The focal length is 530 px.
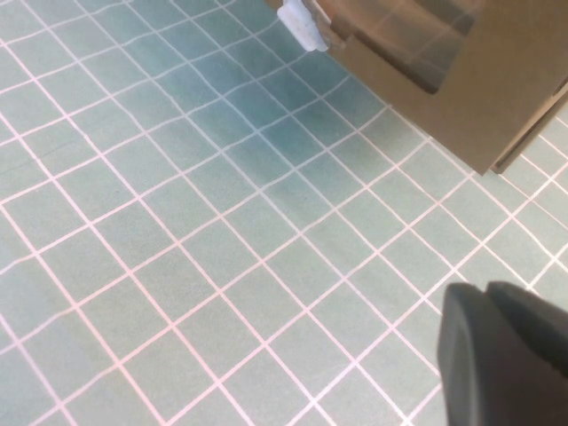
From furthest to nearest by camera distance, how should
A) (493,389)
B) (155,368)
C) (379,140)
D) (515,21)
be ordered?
(379,140) > (155,368) > (515,21) > (493,389)

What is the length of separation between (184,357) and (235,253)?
0.235ft

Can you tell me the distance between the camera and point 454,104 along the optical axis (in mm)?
243

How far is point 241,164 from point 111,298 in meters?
0.128

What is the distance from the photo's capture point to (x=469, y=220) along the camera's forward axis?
385mm

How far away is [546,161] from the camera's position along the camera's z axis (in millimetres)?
433

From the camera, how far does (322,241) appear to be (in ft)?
1.150

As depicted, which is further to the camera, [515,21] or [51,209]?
[51,209]

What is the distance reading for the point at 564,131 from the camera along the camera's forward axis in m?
0.457

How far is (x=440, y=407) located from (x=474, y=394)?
0.266 meters

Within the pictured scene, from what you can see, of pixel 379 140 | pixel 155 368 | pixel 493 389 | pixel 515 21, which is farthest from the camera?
pixel 379 140

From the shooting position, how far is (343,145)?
1.311 ft

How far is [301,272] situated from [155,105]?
0.532 ft

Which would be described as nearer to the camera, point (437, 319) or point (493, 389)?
point (493, 389)

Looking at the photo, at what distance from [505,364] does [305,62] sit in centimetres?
39.2

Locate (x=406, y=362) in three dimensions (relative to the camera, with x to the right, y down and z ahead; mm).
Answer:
(76, 85, 318)

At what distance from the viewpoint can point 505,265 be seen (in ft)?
1.213

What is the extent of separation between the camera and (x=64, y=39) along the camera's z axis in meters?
0.404

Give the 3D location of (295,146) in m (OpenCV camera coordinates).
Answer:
(0.014, -0.053, 0.390)

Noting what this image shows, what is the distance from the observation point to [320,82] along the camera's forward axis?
430mm

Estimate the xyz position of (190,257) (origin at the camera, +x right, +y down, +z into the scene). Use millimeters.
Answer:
(-53, 24, 327)

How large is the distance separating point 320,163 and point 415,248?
8.9 cm

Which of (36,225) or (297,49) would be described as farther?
(297,49)
